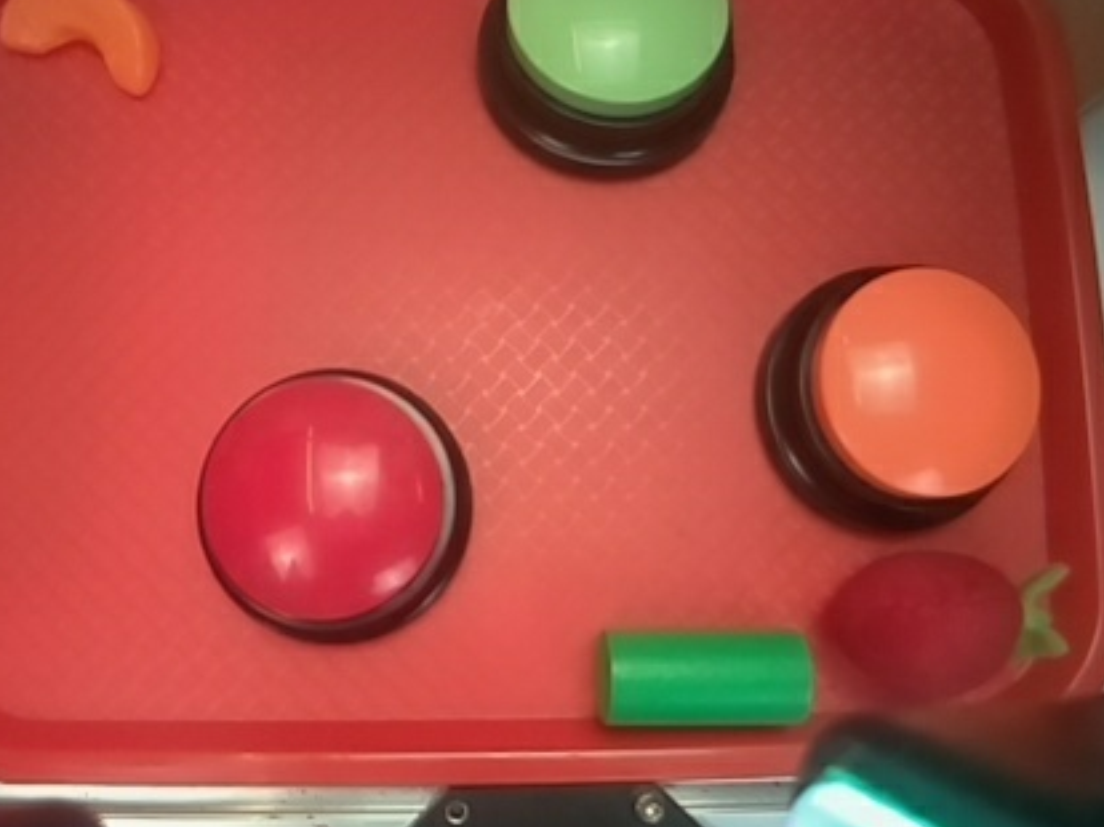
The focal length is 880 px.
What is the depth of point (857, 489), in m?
0.266
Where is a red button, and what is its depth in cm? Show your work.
Position in the image: (329, 494)
Endpoints: (236, 411), (427, 602)
Size in pixels = √((427 - 236)² + (602 - 411)²) = 270 px
Real size ≈ 8.1 cm
Depth = focal length × real size / size in pixels = 880 × 8.1 / 270 = 26.4 cm
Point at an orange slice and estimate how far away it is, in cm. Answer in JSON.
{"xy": [78, 25], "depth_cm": 29.0}
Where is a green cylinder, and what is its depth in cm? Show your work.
Position in the image: (705, 673)
Endpoints: (604, 680), (817, 680)
Size in pixels = 817 - 604 = 213 px
Real size ≈ 6.4 cm
Depth = focal length × real size / size in pixels = 880 × 6.4 / 213 = 26.4 cm
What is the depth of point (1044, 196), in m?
0.293
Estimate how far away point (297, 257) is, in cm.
29.3
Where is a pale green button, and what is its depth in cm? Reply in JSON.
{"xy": [614, 14], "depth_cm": 26.4}
